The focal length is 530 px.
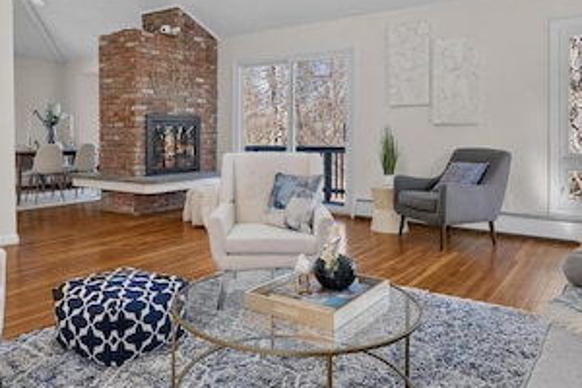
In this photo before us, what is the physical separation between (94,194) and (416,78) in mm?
5204

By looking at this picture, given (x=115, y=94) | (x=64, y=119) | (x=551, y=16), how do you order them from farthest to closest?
(x=64, y=119) > (x=115, y=94) > (x=551, y=16)

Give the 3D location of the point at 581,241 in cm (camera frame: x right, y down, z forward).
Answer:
(256, 37, 504)

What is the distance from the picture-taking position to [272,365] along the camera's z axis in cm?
252

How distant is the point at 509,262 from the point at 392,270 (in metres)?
0.97

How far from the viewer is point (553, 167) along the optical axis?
5.13 m

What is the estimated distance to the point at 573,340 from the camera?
1.83 m

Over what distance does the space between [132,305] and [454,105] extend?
4087 mm

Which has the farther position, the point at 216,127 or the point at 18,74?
the point at 18,74

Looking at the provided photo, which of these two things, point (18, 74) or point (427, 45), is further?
point (18, 74)

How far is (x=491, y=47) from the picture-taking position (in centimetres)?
525

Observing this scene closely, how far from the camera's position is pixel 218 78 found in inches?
290

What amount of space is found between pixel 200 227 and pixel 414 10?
129 inches

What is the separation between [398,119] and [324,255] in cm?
397

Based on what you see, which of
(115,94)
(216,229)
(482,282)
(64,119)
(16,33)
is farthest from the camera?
(64,119)

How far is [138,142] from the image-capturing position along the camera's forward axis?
637cm

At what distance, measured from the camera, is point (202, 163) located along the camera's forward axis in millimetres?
7346

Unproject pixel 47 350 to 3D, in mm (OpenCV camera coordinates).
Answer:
(-1162, 720, 2611)

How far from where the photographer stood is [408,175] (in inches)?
229

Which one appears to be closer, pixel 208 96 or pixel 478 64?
pixel 478 64

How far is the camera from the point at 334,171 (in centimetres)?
682

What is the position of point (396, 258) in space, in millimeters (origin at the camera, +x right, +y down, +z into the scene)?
(836, 483, 4490)

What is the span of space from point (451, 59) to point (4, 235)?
4603mm
